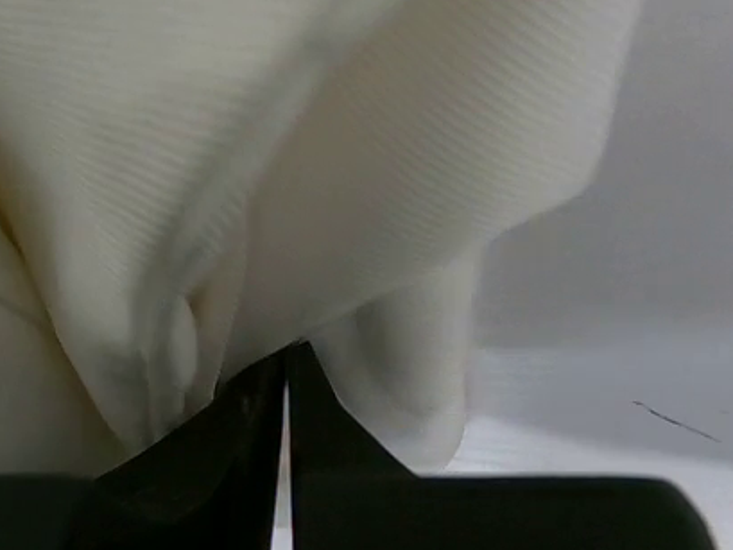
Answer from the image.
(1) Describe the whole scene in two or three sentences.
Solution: Folds of cream-coloured, finely ribbed fabric hang close to the camera, filling most of the left and middle of the view. The dark jaws of a gripper are at the bottom edge, up against the cloth. Behind them is a pale grey-white surface with a thin dark line or strand on the right.
(2) Measure how far point (577, 296) and the point at (174, 108) are from each other.
Solution: 0.068 m.
(3) The point at (174, 108) is how far from the camera?
Solution: 0.097 m.
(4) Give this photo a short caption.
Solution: Cream fabric at a dark gripper
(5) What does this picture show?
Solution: It shows a close-up of draped off-white cloth by a black gripper, with a light surface behind.
